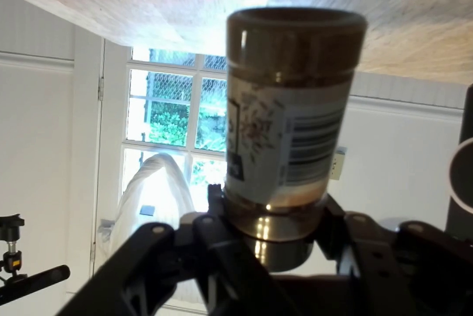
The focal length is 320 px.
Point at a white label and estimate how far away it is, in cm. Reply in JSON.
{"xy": [284, 120], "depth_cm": 9.8}
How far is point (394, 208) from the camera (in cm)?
141.0
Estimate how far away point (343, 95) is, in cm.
9.9
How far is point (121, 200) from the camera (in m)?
1.53
